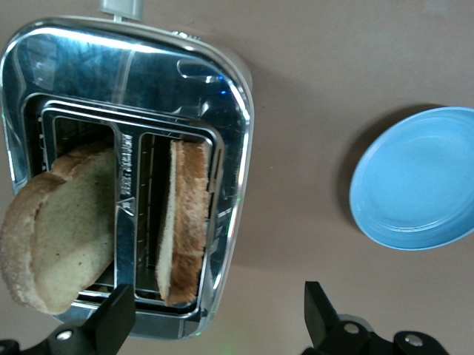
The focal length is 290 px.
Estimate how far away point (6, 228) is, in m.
0.149
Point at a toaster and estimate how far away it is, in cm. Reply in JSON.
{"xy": [84, 80], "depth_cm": 15.7}
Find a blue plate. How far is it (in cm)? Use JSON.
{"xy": [412, 196], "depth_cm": 38.1}
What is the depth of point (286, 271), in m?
0.448
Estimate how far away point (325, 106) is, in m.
0.341
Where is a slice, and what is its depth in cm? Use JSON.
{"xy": [183, 240], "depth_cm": 16.4}
